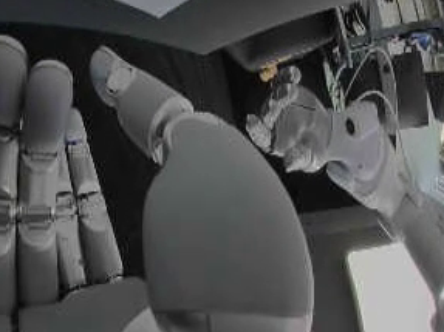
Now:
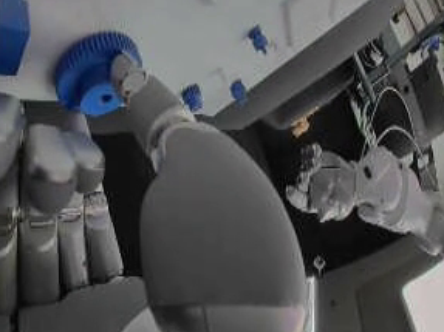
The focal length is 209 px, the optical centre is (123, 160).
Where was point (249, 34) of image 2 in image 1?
out of view
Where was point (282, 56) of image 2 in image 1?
out of view
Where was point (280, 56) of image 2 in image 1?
out of view
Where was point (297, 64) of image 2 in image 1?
out of view
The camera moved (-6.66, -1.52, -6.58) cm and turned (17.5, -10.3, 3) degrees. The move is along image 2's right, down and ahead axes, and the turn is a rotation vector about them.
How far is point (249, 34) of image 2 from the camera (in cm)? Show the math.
Same point in image 1: out of view, so can't triangulate
Depth by eye ≈ 15.7 cm
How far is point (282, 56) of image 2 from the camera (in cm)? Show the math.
Same point in image 1: out of view, so can't triangulate
Depth by eye ≈ 22.5 cm
